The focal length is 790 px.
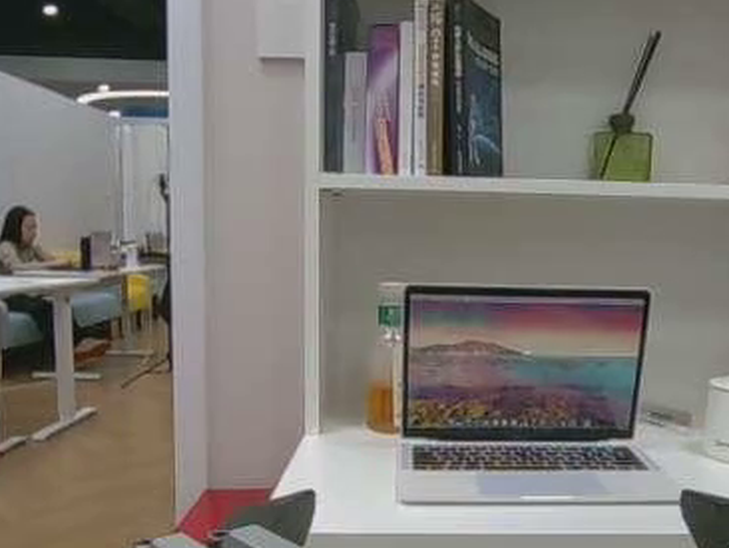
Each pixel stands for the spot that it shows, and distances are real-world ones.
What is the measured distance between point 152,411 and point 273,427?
3.220m

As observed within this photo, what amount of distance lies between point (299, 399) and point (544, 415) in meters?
0.470

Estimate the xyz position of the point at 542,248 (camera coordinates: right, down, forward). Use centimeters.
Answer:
(28.5, -4.1, 123.7)

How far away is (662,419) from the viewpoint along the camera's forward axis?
42.41 inches

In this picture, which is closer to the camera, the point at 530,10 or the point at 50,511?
the point at 530,10

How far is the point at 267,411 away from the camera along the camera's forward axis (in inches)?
50.94

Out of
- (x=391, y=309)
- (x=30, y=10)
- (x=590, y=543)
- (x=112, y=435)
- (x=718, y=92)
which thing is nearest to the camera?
(x=590, y=543)

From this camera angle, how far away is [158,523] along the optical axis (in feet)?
8.889

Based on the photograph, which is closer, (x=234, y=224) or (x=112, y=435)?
(x=234, y=224)

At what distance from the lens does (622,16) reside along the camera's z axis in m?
1.206

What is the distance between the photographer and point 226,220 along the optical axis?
127.9cm

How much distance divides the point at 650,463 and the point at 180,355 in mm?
756

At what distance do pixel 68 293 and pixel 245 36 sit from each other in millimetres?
3193

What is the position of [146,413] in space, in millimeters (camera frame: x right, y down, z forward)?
(-1144, 744, 4273)

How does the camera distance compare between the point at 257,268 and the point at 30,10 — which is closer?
the point at 257,268

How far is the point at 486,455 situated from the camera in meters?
0.907

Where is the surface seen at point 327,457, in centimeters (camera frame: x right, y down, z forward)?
(-4.3, 22.1, 94.2)

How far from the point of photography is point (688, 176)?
121.6cm

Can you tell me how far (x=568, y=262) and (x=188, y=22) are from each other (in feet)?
2.272

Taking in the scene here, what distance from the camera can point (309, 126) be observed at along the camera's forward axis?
101.7 centimetres

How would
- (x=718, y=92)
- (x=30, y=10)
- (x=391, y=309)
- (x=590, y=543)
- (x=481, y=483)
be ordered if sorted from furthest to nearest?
(x=30, y=10) > (x=718, y=92) > (x=391, y=309) > (x=481, y=483) > (x=590, y=543)

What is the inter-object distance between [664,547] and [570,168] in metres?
0.595

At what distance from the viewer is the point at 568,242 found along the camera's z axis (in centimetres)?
123.4
